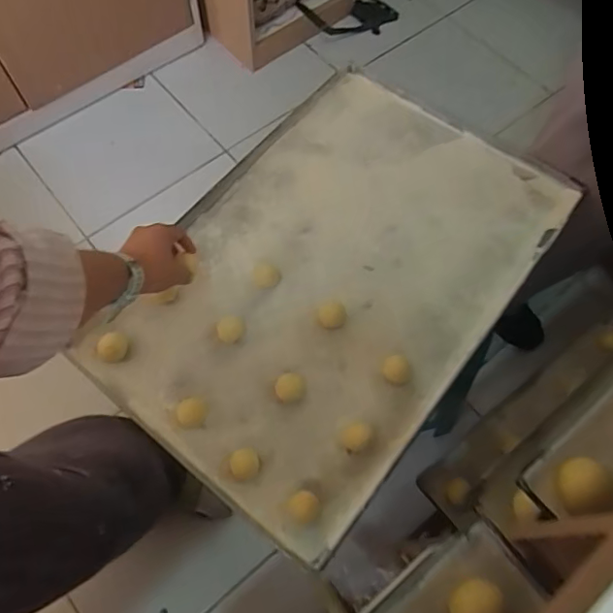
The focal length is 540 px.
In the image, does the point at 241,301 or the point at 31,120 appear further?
the point at 31,120

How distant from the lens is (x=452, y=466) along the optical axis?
2.339 feet

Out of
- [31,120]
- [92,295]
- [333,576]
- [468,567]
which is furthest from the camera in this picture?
[31,120]

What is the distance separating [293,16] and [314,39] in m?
0.089

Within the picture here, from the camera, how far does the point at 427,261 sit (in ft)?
2.353

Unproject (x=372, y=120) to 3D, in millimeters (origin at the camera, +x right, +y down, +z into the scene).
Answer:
(101, -282, 827)

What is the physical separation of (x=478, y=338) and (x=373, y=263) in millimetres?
163

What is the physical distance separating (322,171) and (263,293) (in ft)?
0.667

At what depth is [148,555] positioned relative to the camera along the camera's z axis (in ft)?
3.266

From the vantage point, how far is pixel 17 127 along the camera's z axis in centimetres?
134.3

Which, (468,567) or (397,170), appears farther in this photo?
(397,170)

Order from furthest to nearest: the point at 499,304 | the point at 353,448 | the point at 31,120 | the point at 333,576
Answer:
the point at 31,120 > the point at 333,576 > the point at 499,304 > the point at 353,448

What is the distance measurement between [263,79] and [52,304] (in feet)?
4.333

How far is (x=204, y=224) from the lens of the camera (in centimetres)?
75.1

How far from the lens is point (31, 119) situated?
4.436ft

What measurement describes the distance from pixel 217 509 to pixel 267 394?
45.6 cm

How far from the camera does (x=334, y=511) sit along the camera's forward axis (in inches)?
23.44

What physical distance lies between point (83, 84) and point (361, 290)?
1129 millimetres

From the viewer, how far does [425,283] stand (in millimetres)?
707

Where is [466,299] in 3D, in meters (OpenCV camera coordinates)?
(0.204, -0.009, 0.695)

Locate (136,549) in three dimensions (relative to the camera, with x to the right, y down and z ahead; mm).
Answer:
(-310, 442, 992)

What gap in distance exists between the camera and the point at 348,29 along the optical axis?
5.056 feet

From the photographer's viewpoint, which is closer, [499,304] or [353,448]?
[353,448]
